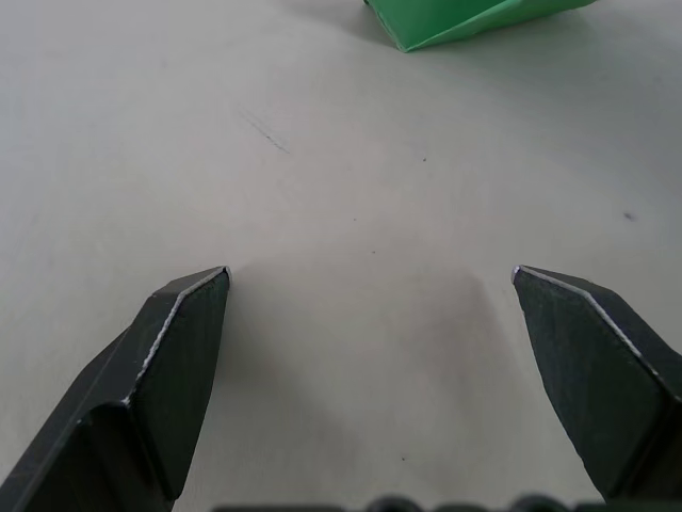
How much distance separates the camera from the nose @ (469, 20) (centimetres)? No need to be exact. Approx. 15cm.
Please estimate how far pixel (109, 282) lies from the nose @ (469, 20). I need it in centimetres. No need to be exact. Approx. 14cm.
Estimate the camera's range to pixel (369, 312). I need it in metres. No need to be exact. Approx. 0.11m.
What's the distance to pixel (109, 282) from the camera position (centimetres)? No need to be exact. Approx. 10cm.
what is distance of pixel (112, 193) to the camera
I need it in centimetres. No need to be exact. Approx. 11cm.
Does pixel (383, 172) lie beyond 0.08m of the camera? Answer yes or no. Yes.
